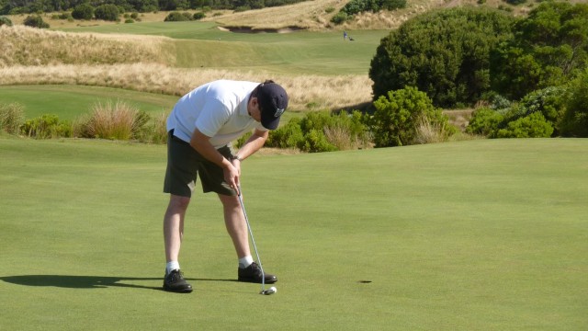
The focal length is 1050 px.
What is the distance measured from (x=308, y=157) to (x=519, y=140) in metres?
3.66

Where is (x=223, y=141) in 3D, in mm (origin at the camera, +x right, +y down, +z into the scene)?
(-491, -170, 7305)

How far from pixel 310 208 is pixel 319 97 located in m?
40.1

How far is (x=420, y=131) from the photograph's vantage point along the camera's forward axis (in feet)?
74.8

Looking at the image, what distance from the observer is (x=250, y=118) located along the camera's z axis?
7090 mm

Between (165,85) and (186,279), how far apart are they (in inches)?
1742

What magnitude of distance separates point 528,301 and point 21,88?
40.8m

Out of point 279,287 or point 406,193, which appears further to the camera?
point 406,193

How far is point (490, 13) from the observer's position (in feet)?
158

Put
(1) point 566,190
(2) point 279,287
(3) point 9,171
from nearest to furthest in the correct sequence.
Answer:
(2) point 279,287 < (1) point 566,190 < (3) point 9,171

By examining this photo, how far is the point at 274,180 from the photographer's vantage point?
1387 cm

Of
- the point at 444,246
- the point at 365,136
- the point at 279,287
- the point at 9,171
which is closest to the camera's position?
the point at 279,287

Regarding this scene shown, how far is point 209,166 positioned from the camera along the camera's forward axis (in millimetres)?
7566

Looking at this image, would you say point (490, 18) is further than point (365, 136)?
Yes

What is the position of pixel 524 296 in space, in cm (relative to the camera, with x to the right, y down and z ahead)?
(147, 83, 666)

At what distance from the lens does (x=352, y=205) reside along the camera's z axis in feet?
38.1

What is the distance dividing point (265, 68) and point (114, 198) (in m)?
58.9

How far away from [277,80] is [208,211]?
157 ft

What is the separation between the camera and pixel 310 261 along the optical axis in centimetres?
832

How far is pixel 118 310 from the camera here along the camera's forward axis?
632 centimetres

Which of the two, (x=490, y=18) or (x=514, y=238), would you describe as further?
(x=490, y=18)

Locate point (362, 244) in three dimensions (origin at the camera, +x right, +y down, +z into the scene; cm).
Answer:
(60, 69, 913)

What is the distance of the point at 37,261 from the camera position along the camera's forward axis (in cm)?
847
